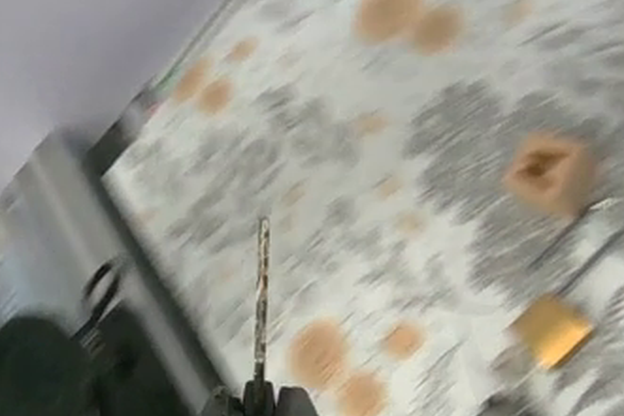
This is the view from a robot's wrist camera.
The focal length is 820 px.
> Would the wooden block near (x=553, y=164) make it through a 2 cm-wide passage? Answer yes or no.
No
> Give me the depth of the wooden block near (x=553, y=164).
381 mm
